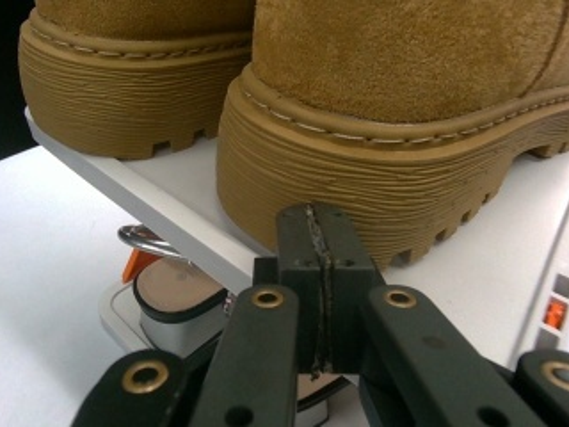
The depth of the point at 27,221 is 0.368 m.
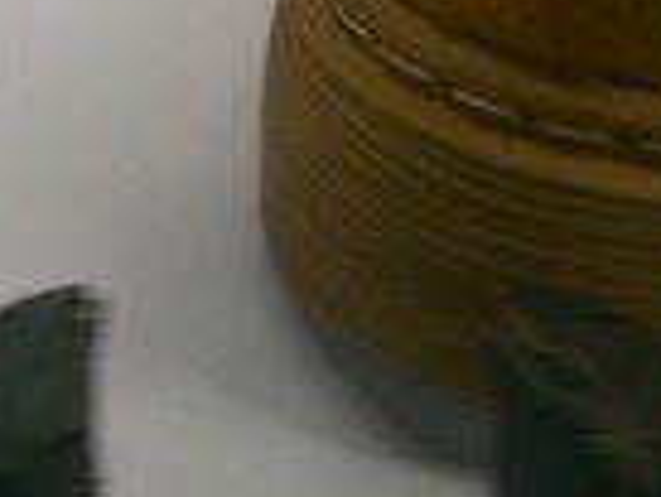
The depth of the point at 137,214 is 0.169 m.
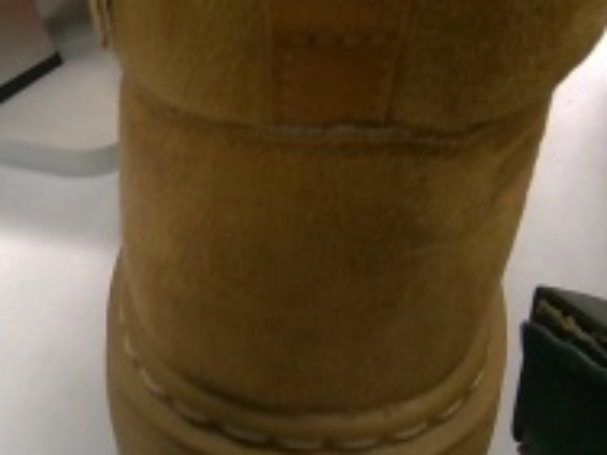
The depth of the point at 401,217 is 0.102 m.
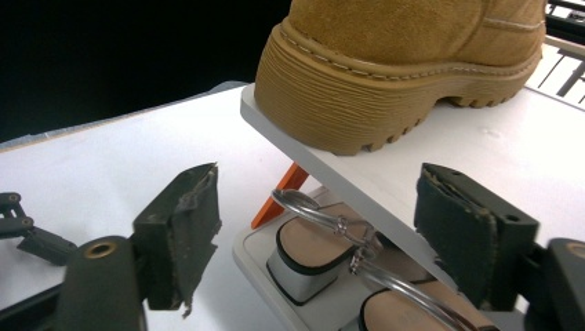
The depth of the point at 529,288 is 0.067 m.
